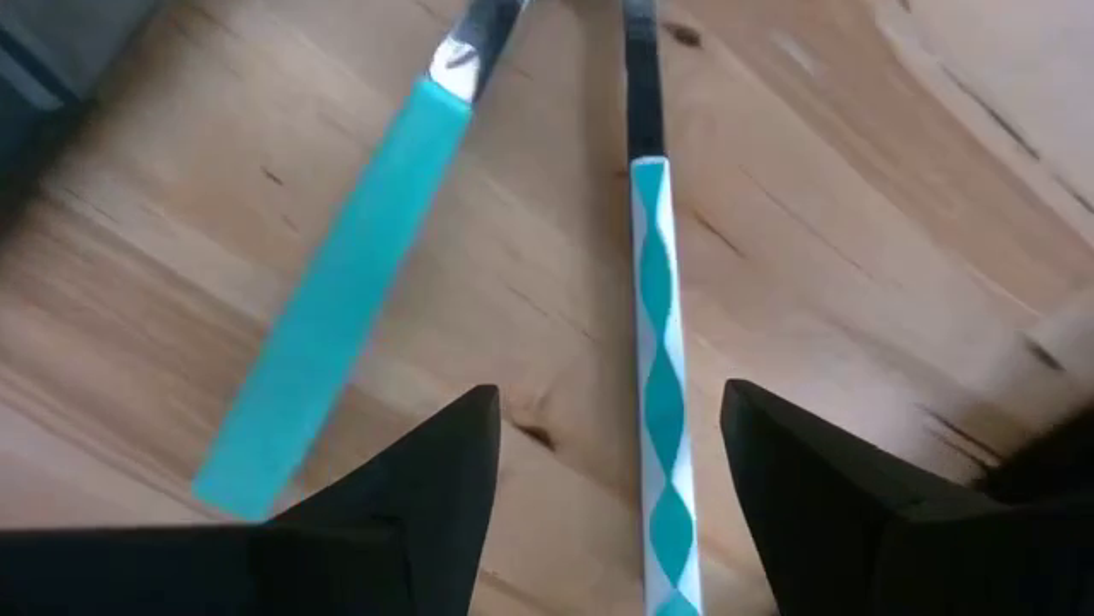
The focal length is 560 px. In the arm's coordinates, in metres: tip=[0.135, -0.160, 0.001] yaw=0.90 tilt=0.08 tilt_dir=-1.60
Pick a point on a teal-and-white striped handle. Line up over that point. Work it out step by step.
Teal-and-white striped handle: at (662, 313)
Going straight down, the gripper lands at: (610, 360)
Offset right in the image ≈ 0.010 m
Offset up in the image ≈ 0.014 m
Image right, in the arm's axes = (cos(yaw), sin(yaw)) = (cos(0.90), sin(0.90)) = (0.622, 0.783)
Image up, in the arm's axes = (-sin(yaw), cos(yaw)) = (-0.783, 0.622)
Move = offset right · image right + offset up · image up = 0.010 · (0.622, 0.783) + 0.014 · (-0.783, 0.622) = (-0.005, 0.017) m
Target = tip + move = (0.135, -0.160) + (-0.005, 0.017) = (0.130, -0.143) m
Distance to move = √((-0.005)² + 0.017²) = 0.018 m
Already lined up (within 0.02 m)? 0.018 < 0.02, so yes
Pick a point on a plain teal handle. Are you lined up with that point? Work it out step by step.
Plain teal handle: at (301, 370)
Going straight down, the gripper lands at: (610, 360)
Offset right in the image ≈ -0.064 m
Offset up in the image ≈ 0.002 m
Image right, in the arm's axes = (cos(yaw), sin(yaw)) = (cos(0.90), sin(0.90)) = (0.622, 0.783)
Image up, in the arm's axes = (-sin(yaw), cos(yaw)) = (-0.783, 0.622)
Move = offset right · image right + offset up · image up = -0.064 · (0.622, 0.783) + 0.002 · (-0.783, 0.622) = (-0.041, -0.049) m
Target = tip + move = (0.135, -0.160) + (-0.041, -0.049) = (0.094, -0.209) m
Distance to move = √((-0.041)² + (-0.049)²) = 0.064 m
Lined up (within 0.02 m)? 0.064 ≥ 0.02, so no
